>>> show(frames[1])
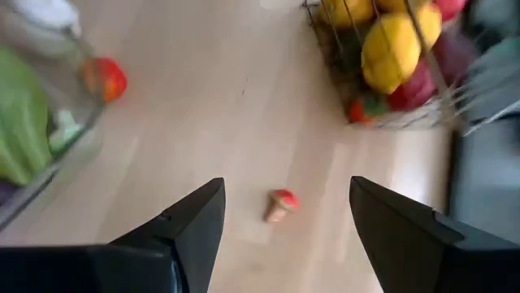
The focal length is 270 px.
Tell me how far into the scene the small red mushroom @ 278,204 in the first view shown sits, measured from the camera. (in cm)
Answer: Approx. 25 centimeters.
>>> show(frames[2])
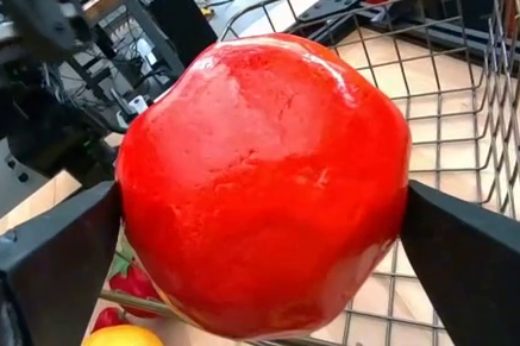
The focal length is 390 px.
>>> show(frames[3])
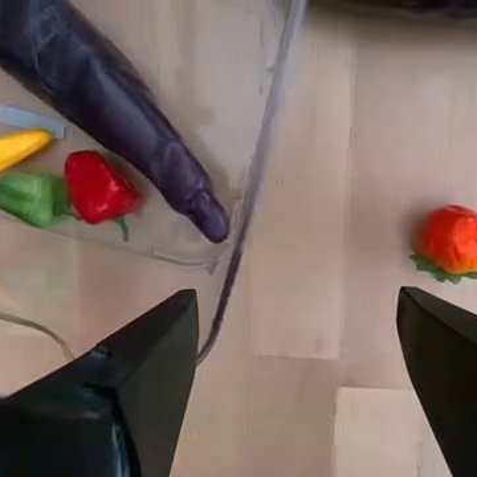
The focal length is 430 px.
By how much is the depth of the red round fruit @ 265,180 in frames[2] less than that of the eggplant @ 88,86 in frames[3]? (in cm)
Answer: 10 centimeters.
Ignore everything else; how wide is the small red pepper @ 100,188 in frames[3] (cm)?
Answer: Approx. 3 centimeters.
